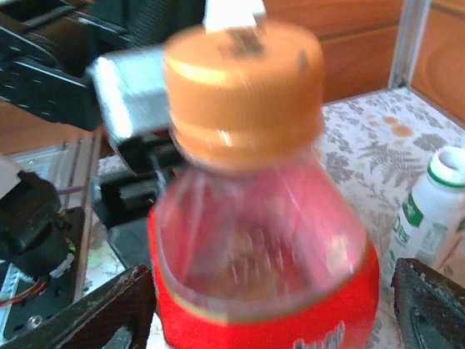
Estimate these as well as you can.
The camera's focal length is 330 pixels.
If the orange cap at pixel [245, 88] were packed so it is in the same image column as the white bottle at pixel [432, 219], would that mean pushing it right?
Yes

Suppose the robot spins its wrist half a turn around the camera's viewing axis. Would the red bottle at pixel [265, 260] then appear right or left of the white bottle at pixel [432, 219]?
Right

